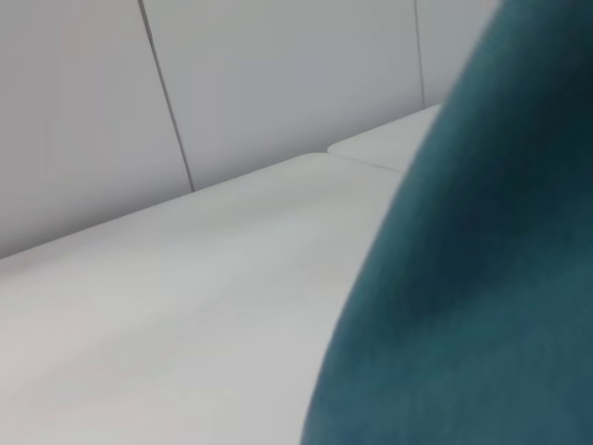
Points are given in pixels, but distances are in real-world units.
* **Distance (the point at column 238, row 358, the point at column 24, row 90):** 16 in
* **Distance (the point at column 158, row 201, the point at column 92, row 44):** 8 in
* **Distance (the point at column 200, row 226, the point at column 274, row 396):** 11 in
* **farther from camera (the point at column 296, row 153 vs the point at column 238, row 358):** the point at column 296, row 153
* **the point at column 274, row 396 vs the point at column 158, row 201 farther:** the point at column 158, row 201
* **the point at column 24, row 90 depth from viewpoint:** 23 in
* **camera range to the point at column 200, row 226:** 23 in
